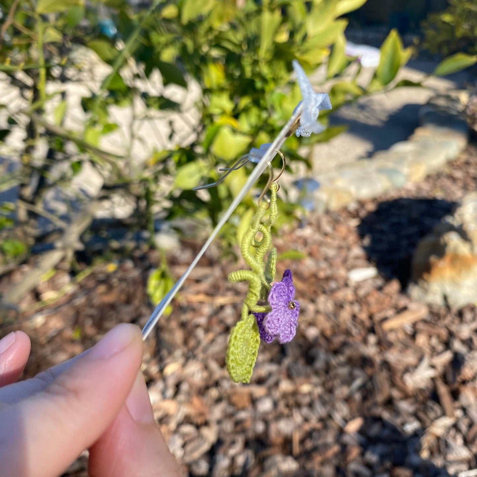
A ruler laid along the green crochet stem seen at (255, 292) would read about 2 inches.
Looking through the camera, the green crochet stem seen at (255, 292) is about 7 inches away.
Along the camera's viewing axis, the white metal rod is 6 inches out.
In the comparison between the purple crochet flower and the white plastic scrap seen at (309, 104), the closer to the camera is the white plastic scrap.
